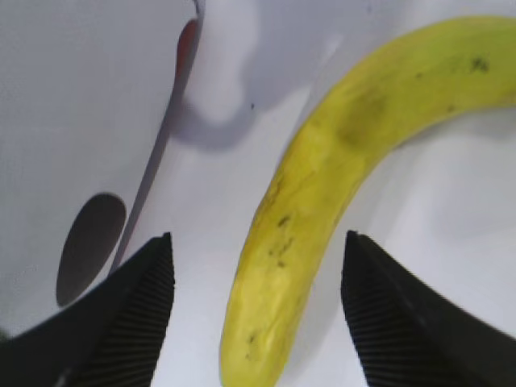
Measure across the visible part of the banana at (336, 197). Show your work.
Real span ≈ 15.1 cm
Edges: (223, 330), (491, 17)
Span in pixels = √((491 - 223)² + (330 - 17)²) = 412 px
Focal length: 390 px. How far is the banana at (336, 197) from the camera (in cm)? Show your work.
Distance = focal length · real span / span in pixels = 390 · 15.1 / 412 = 14.3 cm
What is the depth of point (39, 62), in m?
0.12
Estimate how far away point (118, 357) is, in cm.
7.9
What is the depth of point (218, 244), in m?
0.21
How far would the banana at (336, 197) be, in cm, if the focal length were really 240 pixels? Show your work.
Distance = focal length · real span / span in pixels = 240 · 15.1 / 412 = 8.8 cm
